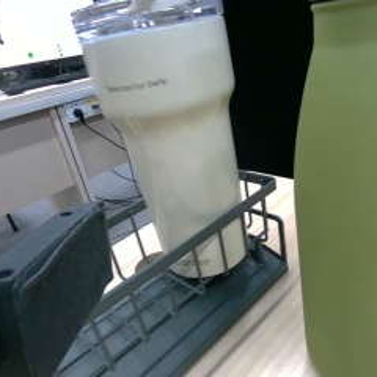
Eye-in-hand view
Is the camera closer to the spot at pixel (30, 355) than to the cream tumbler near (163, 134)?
yes

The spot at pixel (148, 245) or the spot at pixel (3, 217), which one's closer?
The spot at pixel (148, 245), by the look of it.

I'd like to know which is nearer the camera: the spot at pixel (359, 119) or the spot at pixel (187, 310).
The spot at pixel (359, 119) is in front.

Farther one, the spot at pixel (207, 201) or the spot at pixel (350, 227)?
My answer is the spot at pixel (207, 201).

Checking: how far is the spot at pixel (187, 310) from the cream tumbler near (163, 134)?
Close to 15.4 cm.

